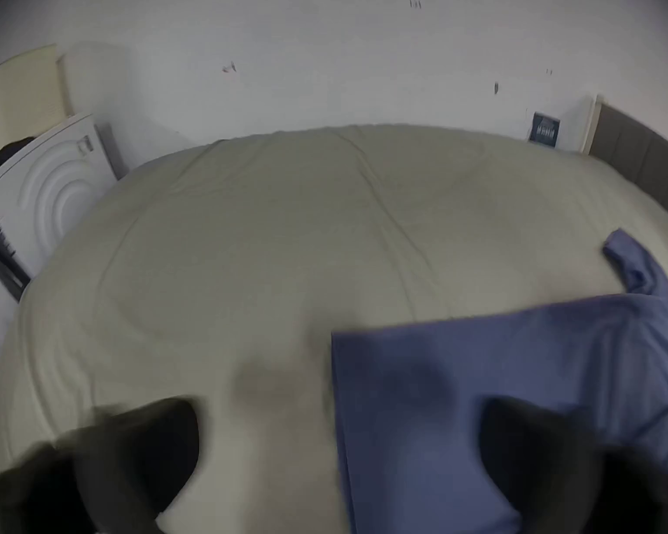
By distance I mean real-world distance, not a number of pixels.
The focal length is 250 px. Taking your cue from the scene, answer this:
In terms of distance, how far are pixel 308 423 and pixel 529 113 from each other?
48.24 inches

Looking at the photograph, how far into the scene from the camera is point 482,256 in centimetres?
24.6

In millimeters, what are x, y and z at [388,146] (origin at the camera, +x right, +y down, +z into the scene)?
(123, -280, 521)

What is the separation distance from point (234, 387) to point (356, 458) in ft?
0.351

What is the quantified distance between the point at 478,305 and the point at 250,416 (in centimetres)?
21.8

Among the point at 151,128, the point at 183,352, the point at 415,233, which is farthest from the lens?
the point at 151,128

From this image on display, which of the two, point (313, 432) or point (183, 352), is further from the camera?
point (183, 352)

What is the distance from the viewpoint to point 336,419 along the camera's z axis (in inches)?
5.92

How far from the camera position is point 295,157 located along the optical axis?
50.5 centimetres

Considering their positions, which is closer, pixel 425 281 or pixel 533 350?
pixel 533 350

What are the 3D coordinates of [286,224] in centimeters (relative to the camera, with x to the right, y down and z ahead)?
(-6.2, -5.5, 31.5)

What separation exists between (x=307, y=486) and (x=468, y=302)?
0.202m

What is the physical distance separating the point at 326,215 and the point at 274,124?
69.6 centimetres

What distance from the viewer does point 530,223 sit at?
0.287 metres

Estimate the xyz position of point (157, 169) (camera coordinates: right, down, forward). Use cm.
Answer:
(-57.7, -32.5, 64.1)

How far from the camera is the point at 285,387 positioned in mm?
170

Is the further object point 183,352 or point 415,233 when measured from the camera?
point 415,233

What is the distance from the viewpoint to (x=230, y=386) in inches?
6.75

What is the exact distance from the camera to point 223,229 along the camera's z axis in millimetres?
324

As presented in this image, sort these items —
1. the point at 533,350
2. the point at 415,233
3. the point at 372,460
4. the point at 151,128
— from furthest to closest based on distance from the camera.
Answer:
the point at 151,128
the point at 415,233
the point at 533,350
the point at 372,460

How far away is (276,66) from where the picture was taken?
0.659 m

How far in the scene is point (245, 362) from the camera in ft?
0.610

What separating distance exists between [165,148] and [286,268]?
1.029m
